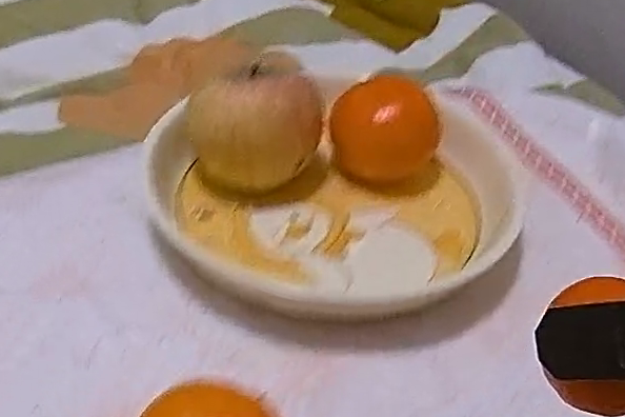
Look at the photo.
> Is the orange at (385, 130) less than 3 cm wide from edge to edge?
A: Yes
B: No
B
> The yellowish apple at (254, 124) wider than 20 cm?
A: Yes
B: No
B
> Move the cream plate at (499, 230), not the camera: which way, horizontally, gets it centred in the image?
A: right
B: left
B
> Locate the orange at (385, 130) first; is the cream plate at (499, 230) on its left or right side in the image?
A: right
B: left
A
> In the camera view, which way is the cream plate at (499, 230) from the yellowish apple at (254, 124): left or right?
A: left
B: right
B
> The yellowish apple at (254, 124) remains still. In the picture, must the cream plate at (499, 230) travel down or up to get to it?
A: up
B: down
A
